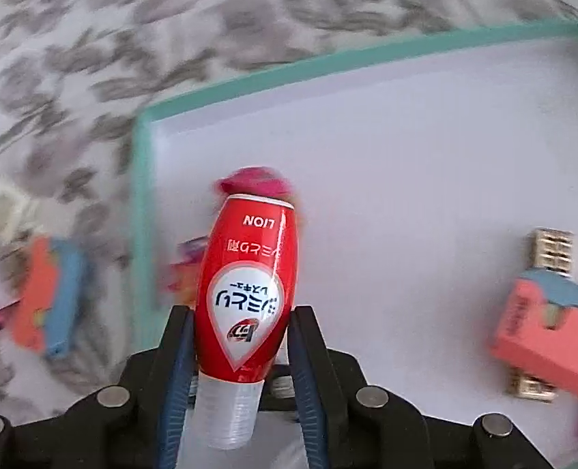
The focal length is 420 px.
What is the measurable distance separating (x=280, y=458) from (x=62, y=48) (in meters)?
0.352

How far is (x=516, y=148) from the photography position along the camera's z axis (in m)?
0.206

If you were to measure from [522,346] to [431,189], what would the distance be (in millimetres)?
95

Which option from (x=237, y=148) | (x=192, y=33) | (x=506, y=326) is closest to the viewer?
(x=506, y=326)

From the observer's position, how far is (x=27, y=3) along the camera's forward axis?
0.347 metres

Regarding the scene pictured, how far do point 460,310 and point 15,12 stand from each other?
50.3 cm

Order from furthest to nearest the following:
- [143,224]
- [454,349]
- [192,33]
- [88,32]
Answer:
[88,32], [192,33], [143,224], [454,349]

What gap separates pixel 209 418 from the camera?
11.7cm

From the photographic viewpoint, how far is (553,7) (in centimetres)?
23.4

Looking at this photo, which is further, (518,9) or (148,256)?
(518,9)

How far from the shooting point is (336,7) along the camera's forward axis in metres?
0.259

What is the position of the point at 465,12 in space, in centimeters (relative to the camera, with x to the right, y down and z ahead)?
(12.7, -14.9, 24.2)

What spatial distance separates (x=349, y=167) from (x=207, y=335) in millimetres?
136

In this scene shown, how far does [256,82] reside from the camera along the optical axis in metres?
0.219

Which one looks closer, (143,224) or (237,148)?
(143,224)

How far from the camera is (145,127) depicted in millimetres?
223

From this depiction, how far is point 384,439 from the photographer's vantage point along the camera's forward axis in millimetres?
69

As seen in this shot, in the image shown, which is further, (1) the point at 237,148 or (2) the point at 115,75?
(2) the point at 115,75

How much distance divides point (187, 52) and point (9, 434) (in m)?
0.269

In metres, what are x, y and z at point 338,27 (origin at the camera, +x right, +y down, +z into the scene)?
(0.036, -0.136, 0.254)

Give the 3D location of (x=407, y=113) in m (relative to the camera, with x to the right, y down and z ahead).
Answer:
(0.068, -0.067, 0.223)

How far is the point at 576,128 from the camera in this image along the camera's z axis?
7.99 inches

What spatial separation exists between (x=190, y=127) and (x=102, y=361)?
0.484 feet
